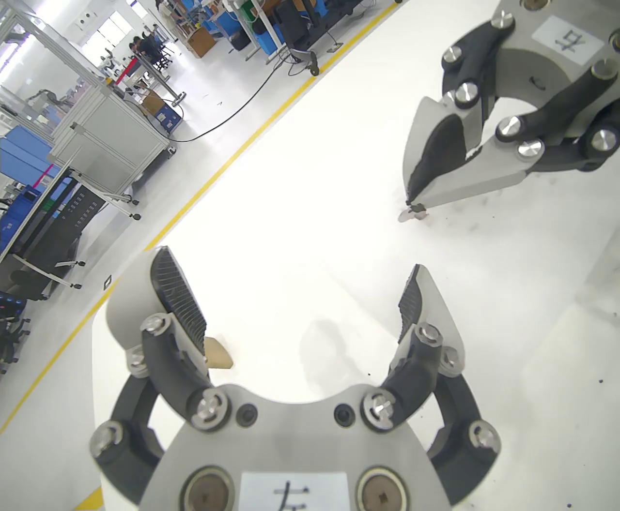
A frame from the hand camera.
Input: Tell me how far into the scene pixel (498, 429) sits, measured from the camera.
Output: roughly 0.133 meters
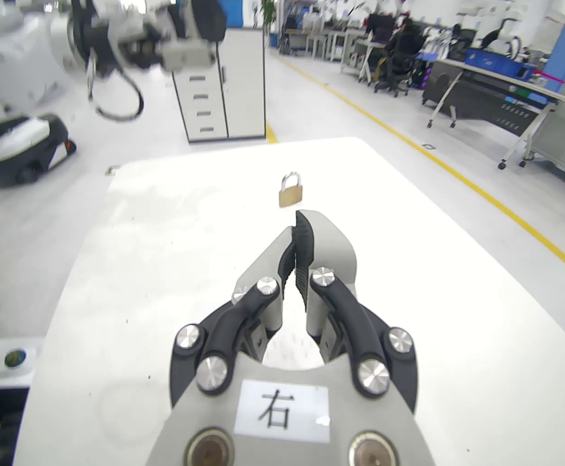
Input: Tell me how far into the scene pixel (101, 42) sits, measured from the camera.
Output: roughly 0.200 meters
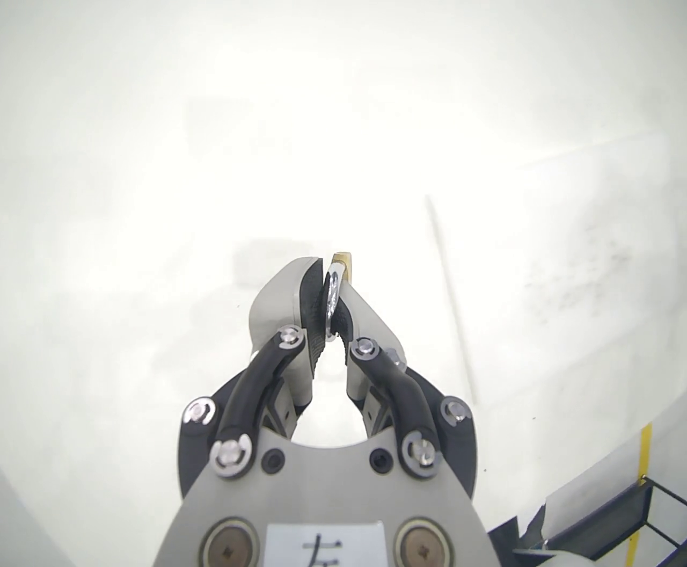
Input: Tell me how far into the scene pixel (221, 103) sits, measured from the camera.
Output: roughly 0.163 meters
